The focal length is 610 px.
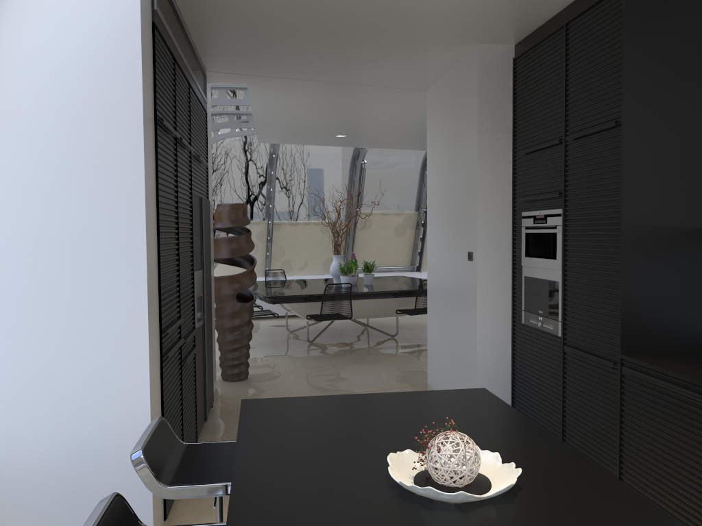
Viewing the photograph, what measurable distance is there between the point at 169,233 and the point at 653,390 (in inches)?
104

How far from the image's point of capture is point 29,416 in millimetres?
2741

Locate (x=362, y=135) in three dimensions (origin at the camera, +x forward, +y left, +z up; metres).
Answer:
(8.62, -0.17, 1.81)

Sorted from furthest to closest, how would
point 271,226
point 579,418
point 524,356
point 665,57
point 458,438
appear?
point 271,226, point 524,356, point 579,418, point 665,57, point 458,438

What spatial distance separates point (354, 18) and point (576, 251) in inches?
80.3

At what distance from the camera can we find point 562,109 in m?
3.81

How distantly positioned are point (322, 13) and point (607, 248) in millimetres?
2243

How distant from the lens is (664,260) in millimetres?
3232

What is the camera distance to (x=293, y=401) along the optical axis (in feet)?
7.80

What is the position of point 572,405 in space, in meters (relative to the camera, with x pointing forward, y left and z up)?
(3.75, -1.37, -0.88)

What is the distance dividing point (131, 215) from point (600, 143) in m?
2.51

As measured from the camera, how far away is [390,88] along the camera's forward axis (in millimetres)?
5857

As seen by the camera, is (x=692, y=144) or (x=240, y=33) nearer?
(x=692, y=144)

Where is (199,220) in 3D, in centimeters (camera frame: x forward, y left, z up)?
(458, 114, 32)

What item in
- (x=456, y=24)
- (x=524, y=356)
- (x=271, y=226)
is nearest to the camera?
(x=456, y=24)

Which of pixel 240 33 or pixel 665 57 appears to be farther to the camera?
pixel 240 33

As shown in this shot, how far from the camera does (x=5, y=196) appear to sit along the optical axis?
2685 mm

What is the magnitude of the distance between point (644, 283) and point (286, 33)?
281 centimetres

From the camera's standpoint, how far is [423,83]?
18.6 feet

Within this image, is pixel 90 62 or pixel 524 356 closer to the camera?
pixel 90 62

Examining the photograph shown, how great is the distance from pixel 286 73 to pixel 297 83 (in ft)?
1.22

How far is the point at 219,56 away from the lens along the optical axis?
4.75 metres

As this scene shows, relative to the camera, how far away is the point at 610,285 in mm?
3314
